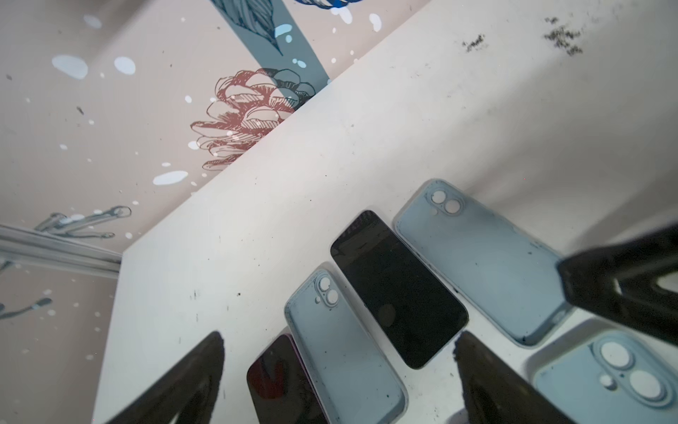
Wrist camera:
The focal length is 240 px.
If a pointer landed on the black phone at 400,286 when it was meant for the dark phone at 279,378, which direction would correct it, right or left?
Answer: left
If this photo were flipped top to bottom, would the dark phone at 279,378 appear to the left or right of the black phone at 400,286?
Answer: left
